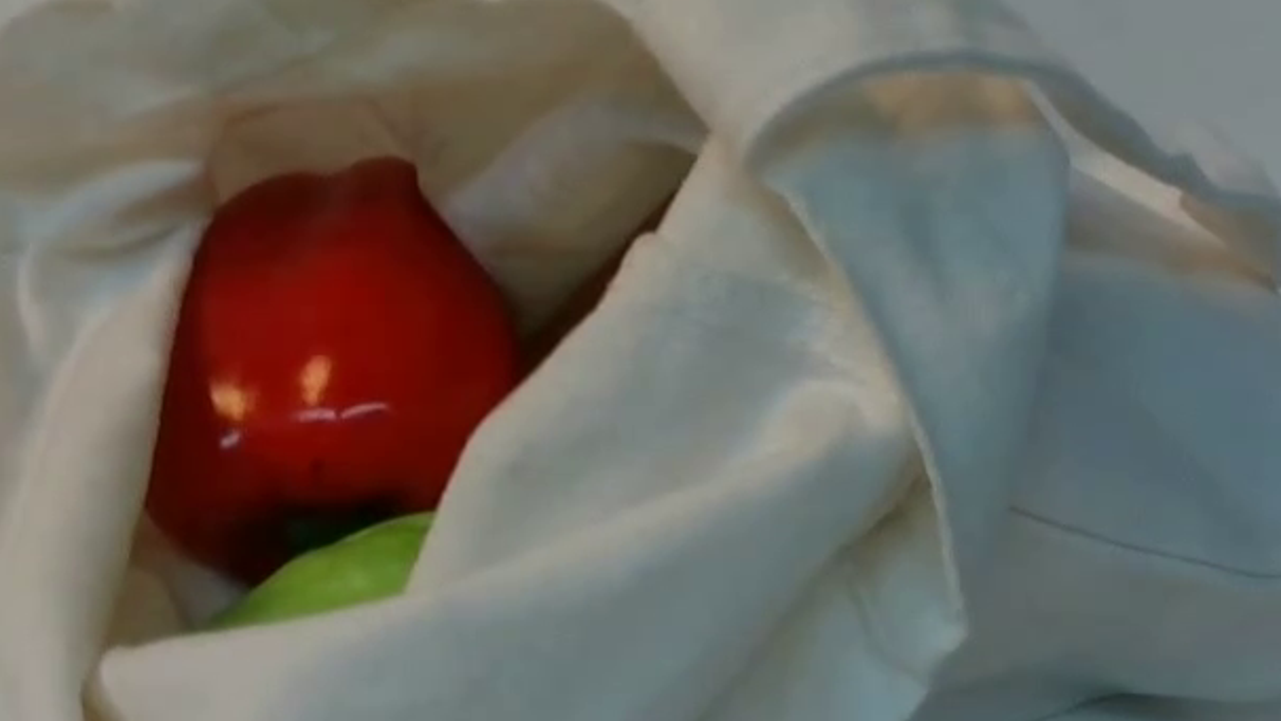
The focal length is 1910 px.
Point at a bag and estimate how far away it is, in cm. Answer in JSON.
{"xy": [772, 483], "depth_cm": 23.6}
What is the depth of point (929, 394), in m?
0.232
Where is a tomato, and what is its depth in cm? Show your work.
Location: (328, 358)
Endpoints: (161, 421), (494, 285)
Span in the image = √((494 - 161)² + (421 - 285)²) = 360 px
Real span ≈ 5.5 cm
Distance = focal length · real span / span in the image = 1910 · 5.5 / 360 = 29.2 cm
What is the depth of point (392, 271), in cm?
29.5
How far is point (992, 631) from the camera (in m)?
0.306
